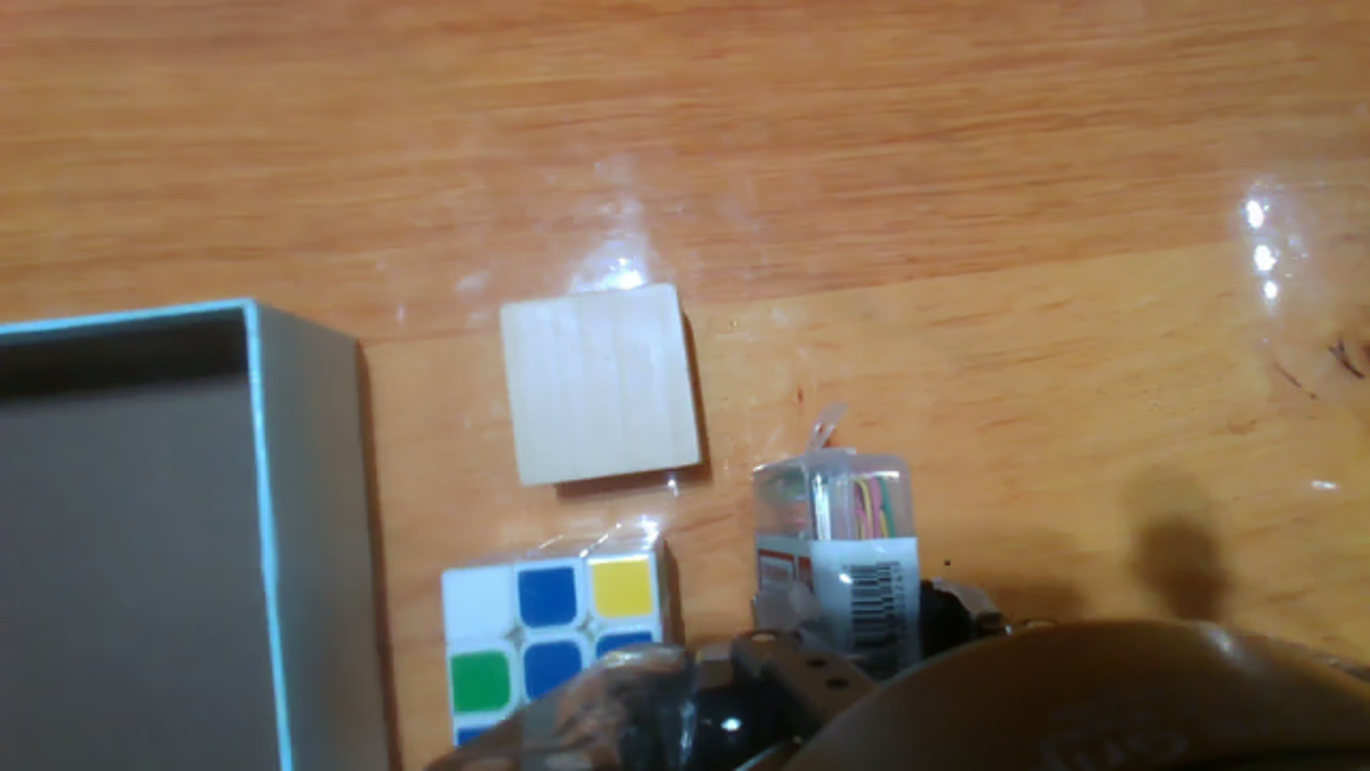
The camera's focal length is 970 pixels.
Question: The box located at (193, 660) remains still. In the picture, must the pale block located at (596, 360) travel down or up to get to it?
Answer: down

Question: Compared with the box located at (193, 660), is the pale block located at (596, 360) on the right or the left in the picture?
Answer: right

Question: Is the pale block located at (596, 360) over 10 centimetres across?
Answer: No

